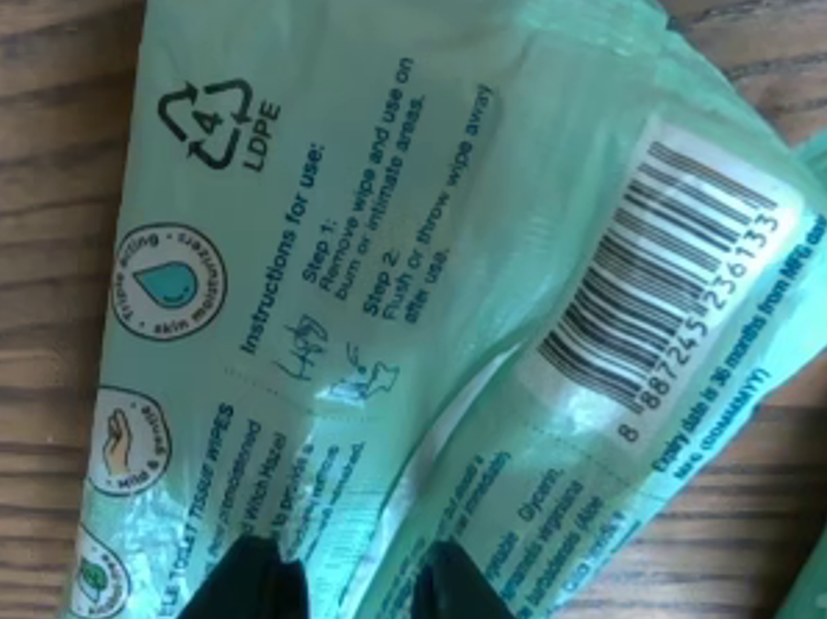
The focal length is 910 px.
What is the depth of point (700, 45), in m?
0.104
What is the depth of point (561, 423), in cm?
9.7
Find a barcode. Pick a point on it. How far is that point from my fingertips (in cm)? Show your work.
Where the fingertips would meet: pixel (337, 585), depth ≈ 9.5 cm
Barcode: pixel (692, 209), depth ≈ 8.8 cm
Forward = object depth - fingertip depth = 8.8 - 9.5 = -0.7 cm
Right of the fingertips ≈ 3.5 cm
Down from the fingertips ≈ -3.9 cm
Total distance = √(forward² + right² + down²) = √((-0.7)² + 3.5² + (-3.9)²) = 5.3 cm
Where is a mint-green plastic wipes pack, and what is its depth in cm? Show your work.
Position in the image: (475, 231)
Opposite edges: (111, 275), (774, 387)
Size in pixels = √((774 - 111)² + (387 - 275)²) = 672 px
Physical size ≈ 7.2 cm
Distance = focal length × physical size / size in pixels = 910 × 7.2 / 672 = 9.8 cm
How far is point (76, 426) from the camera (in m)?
0.136
